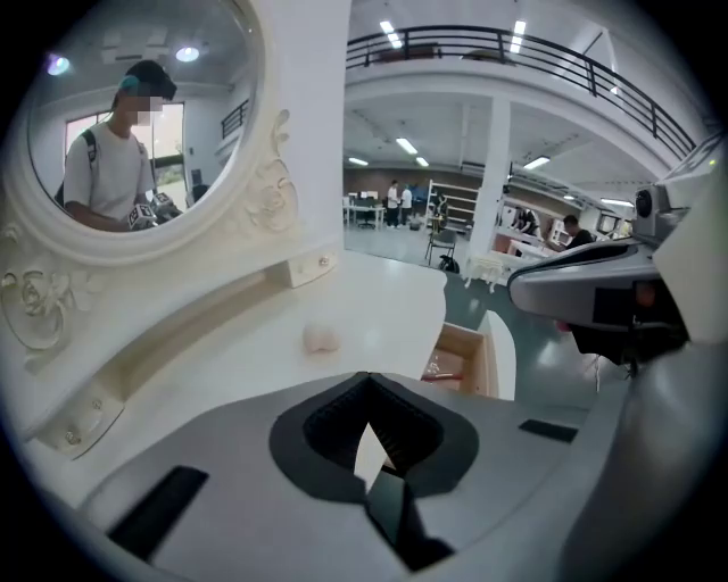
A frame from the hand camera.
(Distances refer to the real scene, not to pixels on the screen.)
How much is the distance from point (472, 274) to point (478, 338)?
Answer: 1987 millimetres
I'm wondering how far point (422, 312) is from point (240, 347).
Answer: 325 millimetres
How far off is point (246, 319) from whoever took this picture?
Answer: 277 millimetres
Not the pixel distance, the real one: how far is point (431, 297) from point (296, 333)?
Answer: 289 millimetres
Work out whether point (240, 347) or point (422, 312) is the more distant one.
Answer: point (422, 312)
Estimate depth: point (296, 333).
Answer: 261 millimetres
